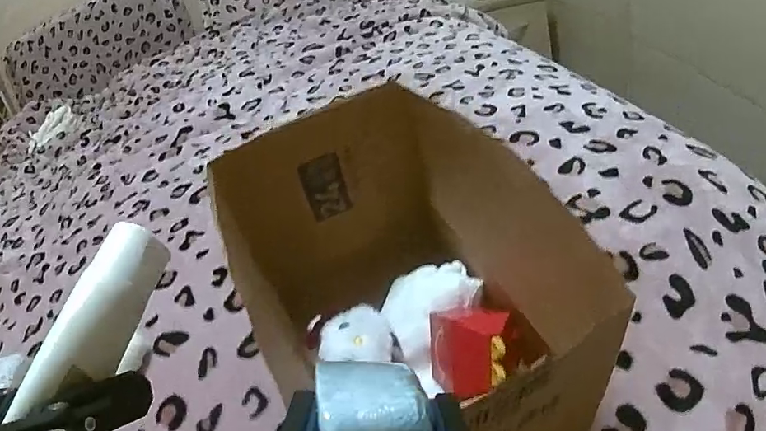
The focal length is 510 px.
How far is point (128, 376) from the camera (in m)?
0.172
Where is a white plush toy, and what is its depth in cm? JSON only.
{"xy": [352, 335], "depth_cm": 33.3}
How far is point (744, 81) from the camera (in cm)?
82.5
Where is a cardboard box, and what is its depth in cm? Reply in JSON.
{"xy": [380, 183], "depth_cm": 37.6}
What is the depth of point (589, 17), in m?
1.348
